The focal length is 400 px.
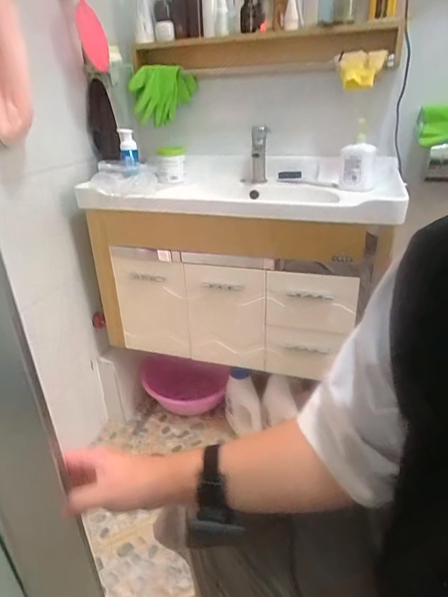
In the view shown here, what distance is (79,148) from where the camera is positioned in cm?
113.0

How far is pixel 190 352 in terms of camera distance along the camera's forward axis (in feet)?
3.830

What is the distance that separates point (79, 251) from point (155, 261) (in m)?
0.260

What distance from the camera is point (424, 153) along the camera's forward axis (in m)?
1.131

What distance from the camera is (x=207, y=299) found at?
1048mm

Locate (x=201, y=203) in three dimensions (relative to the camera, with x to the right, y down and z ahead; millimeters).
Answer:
(-52, -218, 922)

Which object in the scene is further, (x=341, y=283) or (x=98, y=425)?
(x=98, y=425)

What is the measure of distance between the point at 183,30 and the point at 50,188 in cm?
59.4

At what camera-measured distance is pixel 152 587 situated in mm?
925

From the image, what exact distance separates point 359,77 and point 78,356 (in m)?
1.095

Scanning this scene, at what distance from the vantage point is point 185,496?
47.6 centimetres

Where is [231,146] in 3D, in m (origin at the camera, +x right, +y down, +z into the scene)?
(0.022, -0.466, 1.235)

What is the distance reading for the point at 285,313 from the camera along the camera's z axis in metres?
0.976

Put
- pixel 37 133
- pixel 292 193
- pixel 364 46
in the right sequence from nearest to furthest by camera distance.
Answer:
pixel 37 133
pixel 364 46
pixel 292 193

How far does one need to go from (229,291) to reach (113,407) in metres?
0.635

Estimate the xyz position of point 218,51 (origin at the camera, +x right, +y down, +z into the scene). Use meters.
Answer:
(-0.015, -0.709, 1.157)

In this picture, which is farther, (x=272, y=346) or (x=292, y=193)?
(x=292, y=193)

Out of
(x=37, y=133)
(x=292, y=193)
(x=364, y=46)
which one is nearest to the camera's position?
(x=37, y=133)

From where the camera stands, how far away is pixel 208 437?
1342 mm

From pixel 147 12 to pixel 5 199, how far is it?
671 millimetres

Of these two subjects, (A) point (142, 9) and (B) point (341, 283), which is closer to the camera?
(B) point (341, 283)

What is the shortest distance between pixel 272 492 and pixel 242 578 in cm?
16.6

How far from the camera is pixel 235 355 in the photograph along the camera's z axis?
110.0cm
